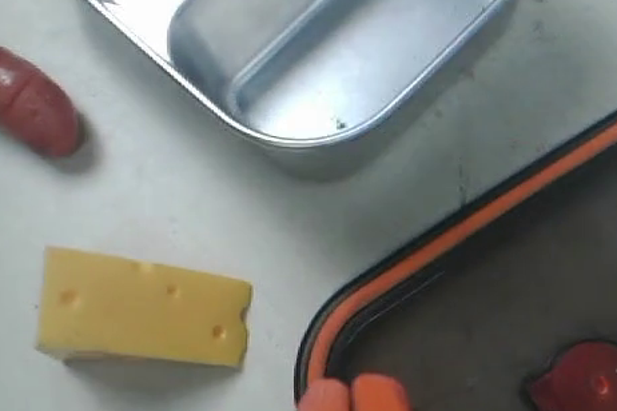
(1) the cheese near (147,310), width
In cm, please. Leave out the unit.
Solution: 3.3
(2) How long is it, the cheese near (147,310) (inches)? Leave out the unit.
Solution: 2.8
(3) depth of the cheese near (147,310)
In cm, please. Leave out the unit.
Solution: 22.4
